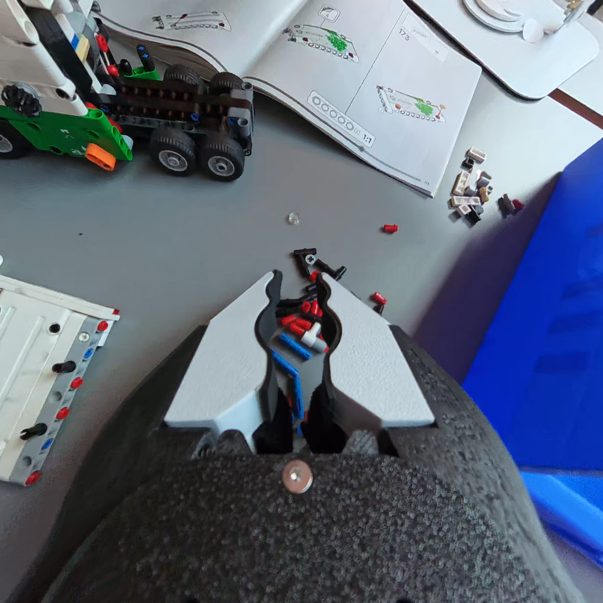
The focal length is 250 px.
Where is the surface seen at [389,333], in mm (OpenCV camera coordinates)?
(32, 11, 91)

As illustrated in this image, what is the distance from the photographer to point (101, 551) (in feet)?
0.133

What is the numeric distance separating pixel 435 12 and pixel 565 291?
0.329 meters

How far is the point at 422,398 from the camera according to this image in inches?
2.69

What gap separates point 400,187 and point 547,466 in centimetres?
19.5

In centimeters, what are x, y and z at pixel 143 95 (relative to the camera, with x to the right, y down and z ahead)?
(-10.6, -13.8, 17.0)

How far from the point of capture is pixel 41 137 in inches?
6.14

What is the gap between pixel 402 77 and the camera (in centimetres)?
23.4

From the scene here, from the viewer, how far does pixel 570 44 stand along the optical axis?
283 millimetres

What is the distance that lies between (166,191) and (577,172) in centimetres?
32.9

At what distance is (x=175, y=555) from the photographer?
1.59 inches

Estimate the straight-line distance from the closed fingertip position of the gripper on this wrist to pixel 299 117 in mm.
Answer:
157

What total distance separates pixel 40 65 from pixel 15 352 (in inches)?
5.55

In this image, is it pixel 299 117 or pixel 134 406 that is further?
pixel 299 117

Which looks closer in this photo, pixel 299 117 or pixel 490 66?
pixel 299 117

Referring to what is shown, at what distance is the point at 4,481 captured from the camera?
128 millimetres

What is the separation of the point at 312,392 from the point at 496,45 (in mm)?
399

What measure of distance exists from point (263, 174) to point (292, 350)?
5.41 inches

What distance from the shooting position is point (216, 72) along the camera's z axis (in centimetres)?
20.0

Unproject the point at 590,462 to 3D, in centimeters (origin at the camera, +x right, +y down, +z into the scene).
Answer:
(9.2, 5.1, 8.1)

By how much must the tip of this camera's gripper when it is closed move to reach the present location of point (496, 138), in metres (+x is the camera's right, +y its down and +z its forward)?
(0.185, -0.138, 0.087)

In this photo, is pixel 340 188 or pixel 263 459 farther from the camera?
pixel 340 188

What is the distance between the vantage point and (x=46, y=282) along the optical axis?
157 mm

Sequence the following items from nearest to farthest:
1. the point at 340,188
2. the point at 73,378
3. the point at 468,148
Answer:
the point at 73,378, the point at 340,188, the point at 468,148

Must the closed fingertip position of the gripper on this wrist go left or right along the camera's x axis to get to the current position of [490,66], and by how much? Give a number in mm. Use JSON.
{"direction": "right", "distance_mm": 194}

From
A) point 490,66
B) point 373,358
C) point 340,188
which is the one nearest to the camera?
point 373,358

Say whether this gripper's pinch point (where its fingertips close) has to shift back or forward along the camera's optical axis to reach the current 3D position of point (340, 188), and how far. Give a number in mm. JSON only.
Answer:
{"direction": "forward", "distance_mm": 51}
